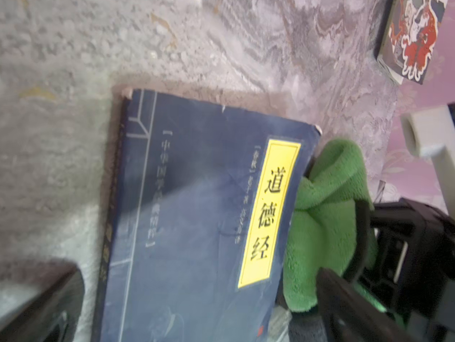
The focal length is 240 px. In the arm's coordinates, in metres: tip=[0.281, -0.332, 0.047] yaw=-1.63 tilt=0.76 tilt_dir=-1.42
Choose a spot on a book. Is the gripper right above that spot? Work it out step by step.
Book: pixel (212, 167)
Going straight down, the gripper lands at: (160, 245)
Gap right in the picture ≈ 0.031 m
Gap up in the picture ≈ 0.029 m
Picture right, in the arm's axes = (cos(yaw), sin(yaw)) = (cos(-1.63), sin(-1.63)) = (-0.059, -0.998)
Picture up, in the arm's axes = (-sin(yaw), cos(yaw)) = (0.998, -0.059)
Move = gap right × picture right + gap up × picture up = 0.031 × (-0.059, -0.998) + 0.029 × (0.998, -0.059) = (0.027, -0.033) m
Goal = tip + move = (0.281, -0.332) + (0.027, -0.033) = (0.308, -0.365) m
Distance to move = √(0.027² + (-0.033)²) = 0.043 m
Lined up (within 0.02 m)? 0.043 ≥ 0.02, so no
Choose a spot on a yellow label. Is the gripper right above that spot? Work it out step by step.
Yellow label: pixel (282, 150)
Going straight down, the gripper lands at: (160, 245)
Gap right in the picture ≈ 0.087 m
Gap up in the picture ≈ 0.025 m
Picture right, in the arm's axes = (cos(yaw), sin(yaw)) = (cos(-1.63), sin(-1.63)) = (-0.059, -0.998)
Picture up, in the arm's axes = (-sin(yaw), cos(yaw)) = (0.998, -0.059)
Move = gap right × picture right + gap up × picture up = 0.087 × (-0.059, -0.998) + 0.025 × (0.998, -0.059) = (0.020, -0.088) m
Goal = tip + move = (0.281, -0.332) + (0.020, -0.088) = (0.301, -0.420) m
Distance to move = √(0.020² + (-0.088)²) = 0.090 m
Lined up (within 0.02 m)? 0.090 ≥ 0.02, so no
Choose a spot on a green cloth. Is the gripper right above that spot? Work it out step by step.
Green cloth: pixel (321, 245)
Going straight down, the gripper lands at: (160, 245)
Gap right in the picture ≈ 0.121 m
Gap up in the picture ≈ -0.051 m
Picture right, in the arm's axes = (cos(yaw), sin(yaw)) = (cos(-1.63), sin(-1.63)) = (-0.059, -0.998)
Picture up, in the arm's axes = (-sin(yaw), cos(yaw)) = (0.998, -0.059)
Move = gap right × picture right + gap up × picture up = 0.121 × (-0.059, -0.998) + (-0.051) × (0.998, -0.059) = (-0.058, -0.118) m
Goal = tip + move = (0.281, -0.332) + (-0.058, -0.118) = (0.223, -0.450) m
Distance to move = √((-0.058)² + (-0.118)²) = 0.131 m
Lined up (within 0.02 m)? 0.131 ≥ 0.02, so no
